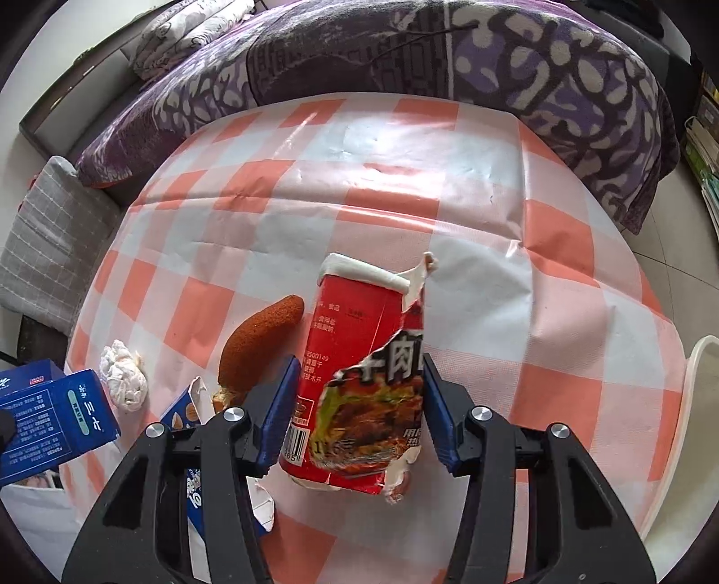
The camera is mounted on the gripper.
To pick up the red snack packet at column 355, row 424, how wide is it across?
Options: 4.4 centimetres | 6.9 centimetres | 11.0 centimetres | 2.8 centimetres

4.4 centimetres

